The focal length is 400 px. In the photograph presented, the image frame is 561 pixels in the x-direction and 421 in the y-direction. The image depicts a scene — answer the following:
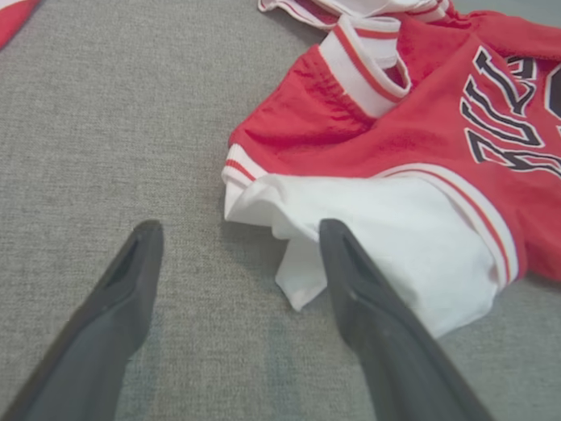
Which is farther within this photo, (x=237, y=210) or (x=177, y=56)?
(x=177, y=56)

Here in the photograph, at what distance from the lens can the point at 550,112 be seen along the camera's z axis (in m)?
0.259

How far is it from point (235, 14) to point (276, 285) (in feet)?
0.569

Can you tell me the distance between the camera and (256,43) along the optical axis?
0.743 feet

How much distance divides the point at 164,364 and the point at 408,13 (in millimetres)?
233

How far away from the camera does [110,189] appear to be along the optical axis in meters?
0.156

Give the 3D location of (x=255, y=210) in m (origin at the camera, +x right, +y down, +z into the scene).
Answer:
(-0.008, 0.000, 0.131)

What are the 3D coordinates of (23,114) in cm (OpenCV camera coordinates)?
(-11.2, -4.1, 16.1)

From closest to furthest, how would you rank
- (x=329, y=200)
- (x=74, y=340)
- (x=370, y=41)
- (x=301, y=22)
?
(x=74, y=340) → (x=329, y=200) → (x=370, y=41) → (x=301, y=22)

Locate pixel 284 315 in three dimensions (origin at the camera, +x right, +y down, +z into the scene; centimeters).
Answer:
(0.1, 4.0, 15.6)

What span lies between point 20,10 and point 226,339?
0.190 m

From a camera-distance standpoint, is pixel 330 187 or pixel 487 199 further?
pixel 487 199

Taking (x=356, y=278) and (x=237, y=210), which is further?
(x=237, y=210)

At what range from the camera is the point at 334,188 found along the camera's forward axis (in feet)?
0.436

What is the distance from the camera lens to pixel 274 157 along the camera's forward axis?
165 mm

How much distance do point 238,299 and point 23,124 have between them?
4.62 inches

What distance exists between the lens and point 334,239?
94 millimetres

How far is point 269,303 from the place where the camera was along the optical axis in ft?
0.511

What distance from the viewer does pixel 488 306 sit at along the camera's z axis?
15.5 cm

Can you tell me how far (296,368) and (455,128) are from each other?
14.0 centimetres

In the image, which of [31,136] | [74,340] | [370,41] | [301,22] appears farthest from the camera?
[301,22]

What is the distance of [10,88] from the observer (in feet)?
0.544

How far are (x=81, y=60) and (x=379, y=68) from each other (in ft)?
0.467
